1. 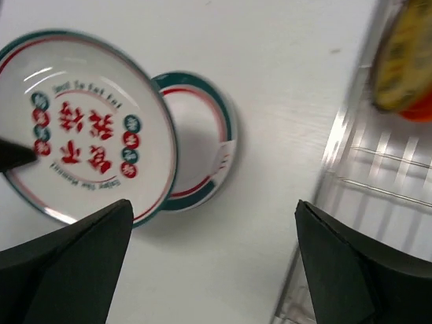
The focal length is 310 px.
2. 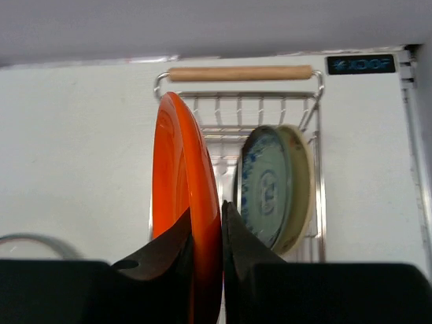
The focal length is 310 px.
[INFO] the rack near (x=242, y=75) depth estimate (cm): 31.2
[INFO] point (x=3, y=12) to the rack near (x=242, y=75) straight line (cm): 37.9
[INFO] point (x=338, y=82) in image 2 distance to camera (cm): 48.4
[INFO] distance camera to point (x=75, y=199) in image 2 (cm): 48.9
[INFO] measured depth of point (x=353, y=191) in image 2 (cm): 44.1
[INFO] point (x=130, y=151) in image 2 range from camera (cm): 49.8
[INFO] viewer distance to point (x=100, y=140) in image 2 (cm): 50.9
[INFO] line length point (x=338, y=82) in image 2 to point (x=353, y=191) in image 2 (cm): 17.4
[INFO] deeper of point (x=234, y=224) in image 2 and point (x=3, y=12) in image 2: point (x=3, y=12) in image 2
